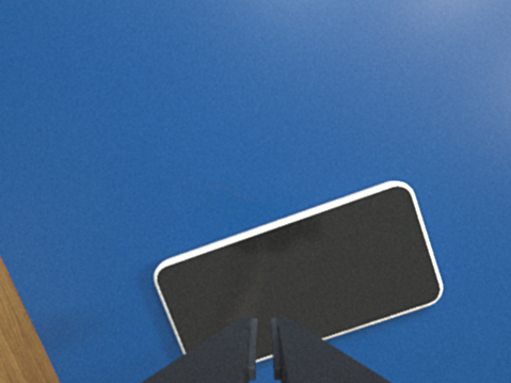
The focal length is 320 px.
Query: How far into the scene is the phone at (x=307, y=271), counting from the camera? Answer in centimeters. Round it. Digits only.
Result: 18
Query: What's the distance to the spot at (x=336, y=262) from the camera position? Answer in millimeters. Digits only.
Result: 175
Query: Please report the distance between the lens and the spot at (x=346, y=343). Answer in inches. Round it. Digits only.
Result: 7
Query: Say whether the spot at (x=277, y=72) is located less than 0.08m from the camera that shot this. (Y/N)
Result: N
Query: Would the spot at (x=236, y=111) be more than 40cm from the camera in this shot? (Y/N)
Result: N
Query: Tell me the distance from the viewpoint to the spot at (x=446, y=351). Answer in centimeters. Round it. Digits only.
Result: 19
